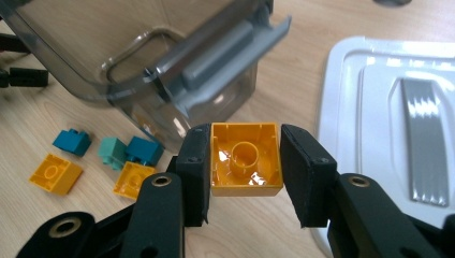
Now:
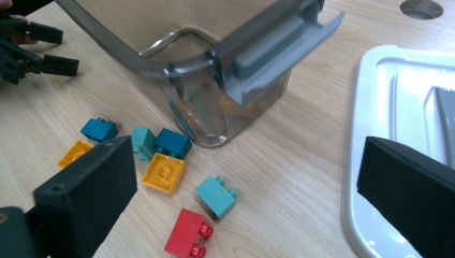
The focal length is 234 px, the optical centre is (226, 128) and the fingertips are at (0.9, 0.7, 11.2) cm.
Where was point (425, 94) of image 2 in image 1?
[390, 86]
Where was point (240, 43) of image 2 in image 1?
[184, 56]
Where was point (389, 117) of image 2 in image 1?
[355, 112]
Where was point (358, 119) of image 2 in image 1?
[325, 115]
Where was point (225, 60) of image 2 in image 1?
[167, 76]
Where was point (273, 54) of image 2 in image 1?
[222, 62]
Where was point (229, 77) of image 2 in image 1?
[178, 90]
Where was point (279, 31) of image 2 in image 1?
[227, 39]
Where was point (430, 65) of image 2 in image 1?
[397, 55]
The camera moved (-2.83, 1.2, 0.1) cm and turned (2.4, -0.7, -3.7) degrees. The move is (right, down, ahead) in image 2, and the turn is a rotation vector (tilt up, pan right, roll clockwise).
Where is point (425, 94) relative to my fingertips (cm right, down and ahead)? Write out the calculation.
In image 1: (390, 86)
Lens distortion: small
Without the rotation = (390, 86) rotated by (-2.4, 0.7, 3.7) degrees = (395, 106)
Shift in x = 395 − 425 = -30 px
Pixels from centre = 395 − 226 = 169 px
Depth = (focal length × move right − pixels from centre × move ahead) ÷ shift = (234 × (-2.83) − 169 × 0.1) ÷ (-30) = (-662.22 − 16.9) ÷ (-30) = -679.12 ÷ (-30) = 22.6 cm
Right of the camera ≈ 19.4 cm
Down from the camera ≈ -3.4 cm
From the fingertips = (right, down, depth) − fingertips = (19.4, -3.4, 22.6) − (0.9, 0.7, 11.2) = (18.5, -4.1, 11.4) cm
Between the fingers? no
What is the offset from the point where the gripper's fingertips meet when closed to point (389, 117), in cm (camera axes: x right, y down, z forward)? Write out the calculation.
In image 1: (355, 112)
Lens distortion: small
Without the rotation = (355, 112) rotated by (-2.4, 0.7, 3.7) degrees = (359, 130)
Shift in x = 359 − 389 = -30 px
Pixels from centre = 359 − 226 = 133 px
Depth = (focal length × move right − pixels from centre × move ahead) ÷ shift = (234 × (-2.83) − 133 × 0.1) ÷ (-30) = (-662.22 − 13.3) ÷ (-30) = -675.52 ÷ (-30) = 22.5 cm
Right of the camera = (x − centre x) × depth ÷ focal length = (389 − 226) × 22.5 ÷ 234 = 15.7 cm
Down from the camera = (y − centre y) × depth ÷ focal length = (117 − 128) × 22.5 ÷ 234 = -1.1 cm
From the fingertips = (right, down, depth) − fingertips = (15.7, -1.1, 22.5) − (0.9, 0.7, 11.2) = (14.8, -1.8, 11.3) cm
Between the fingers? no
